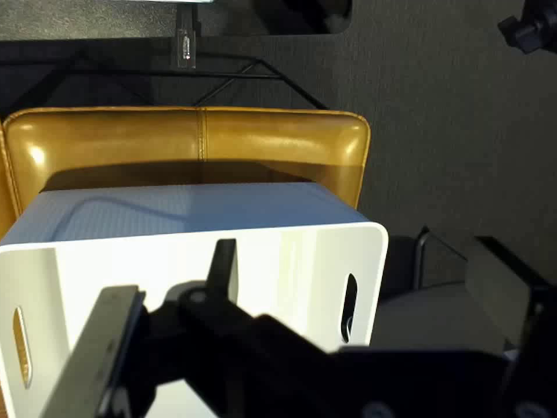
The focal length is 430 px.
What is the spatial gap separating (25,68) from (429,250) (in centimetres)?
139.8

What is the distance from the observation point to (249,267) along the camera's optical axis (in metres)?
0.594

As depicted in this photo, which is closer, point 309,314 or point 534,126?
point 309,314

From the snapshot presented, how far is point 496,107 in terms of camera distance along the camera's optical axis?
145.8 cm

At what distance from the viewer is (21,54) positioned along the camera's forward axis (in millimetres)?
1076

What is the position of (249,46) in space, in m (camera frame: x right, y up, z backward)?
(-0.082, 0.456, -1.197)

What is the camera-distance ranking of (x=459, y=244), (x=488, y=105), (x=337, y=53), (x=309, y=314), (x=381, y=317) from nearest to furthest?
1. (x=309, y=314)
2. (x=381, y=317)
3. (x=337, y=53)
4. (x=488, y=105)
5. (x=459, y=244)

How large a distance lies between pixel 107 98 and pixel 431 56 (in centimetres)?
97.8

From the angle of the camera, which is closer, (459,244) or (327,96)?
(327,96)

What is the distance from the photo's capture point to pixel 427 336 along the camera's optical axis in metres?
1.147

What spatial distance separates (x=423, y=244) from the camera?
5.145ft

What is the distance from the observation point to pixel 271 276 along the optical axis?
1.993 ft

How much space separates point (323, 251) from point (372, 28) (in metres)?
0.919

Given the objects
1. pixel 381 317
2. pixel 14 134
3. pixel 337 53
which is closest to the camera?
pixel 14 134

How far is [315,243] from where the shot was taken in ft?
1.979

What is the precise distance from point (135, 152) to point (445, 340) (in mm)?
1008

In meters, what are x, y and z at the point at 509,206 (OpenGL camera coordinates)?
(0.882, 0.008, -1.630)

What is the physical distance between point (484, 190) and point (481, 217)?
110mm

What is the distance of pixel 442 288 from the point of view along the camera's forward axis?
1.162 meters

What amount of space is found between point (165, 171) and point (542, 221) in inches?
65.88

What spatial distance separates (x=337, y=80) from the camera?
129.0 centimetres

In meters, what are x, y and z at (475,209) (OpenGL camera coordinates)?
(0.736, -0.001, -1.591)
